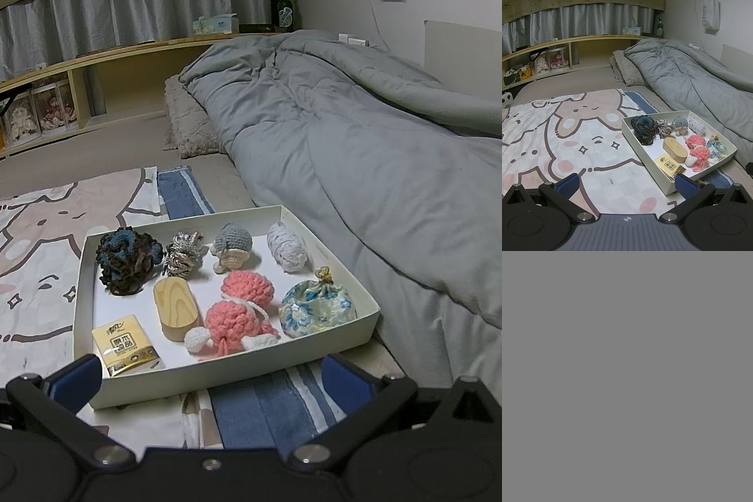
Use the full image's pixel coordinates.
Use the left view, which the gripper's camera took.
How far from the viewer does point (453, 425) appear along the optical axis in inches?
2.25

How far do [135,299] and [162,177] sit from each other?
1.280ft

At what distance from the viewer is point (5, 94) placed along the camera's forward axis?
0.991 metres

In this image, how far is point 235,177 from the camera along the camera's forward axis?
77.7 cm

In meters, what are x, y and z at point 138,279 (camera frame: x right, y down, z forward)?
(-0.148, 0.036, 0.432)

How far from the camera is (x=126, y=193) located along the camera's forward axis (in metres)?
0.671

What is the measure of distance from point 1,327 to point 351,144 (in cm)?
58.4

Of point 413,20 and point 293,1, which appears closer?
point 413,20

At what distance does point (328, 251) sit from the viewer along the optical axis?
43.8 cm

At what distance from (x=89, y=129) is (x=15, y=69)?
22.70 inches

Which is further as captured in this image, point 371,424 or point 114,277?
point 114,277

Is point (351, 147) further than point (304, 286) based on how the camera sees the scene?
Yes

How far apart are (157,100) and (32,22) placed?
0.736 meters

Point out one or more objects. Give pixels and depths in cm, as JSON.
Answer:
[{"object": "rumpled grey duvet", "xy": [413, 183], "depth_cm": 37.7}, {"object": "dark crocheted scrunchie", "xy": [128, 258], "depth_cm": 41.8}, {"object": "yellow tissue pack", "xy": [125, 348], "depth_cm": 31.4}, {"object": "pillow", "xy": [188, 122], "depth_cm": 91.6}, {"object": "grey crocheted toy", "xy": [233, 247], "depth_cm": 45.5}, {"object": "white shallow box", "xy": [230, 373], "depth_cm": 30.5}]

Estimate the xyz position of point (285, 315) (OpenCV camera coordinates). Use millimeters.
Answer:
(39, 70, 370)

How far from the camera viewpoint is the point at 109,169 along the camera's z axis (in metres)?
0.866

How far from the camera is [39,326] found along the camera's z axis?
0.383 metres

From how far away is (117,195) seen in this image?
67.0cm
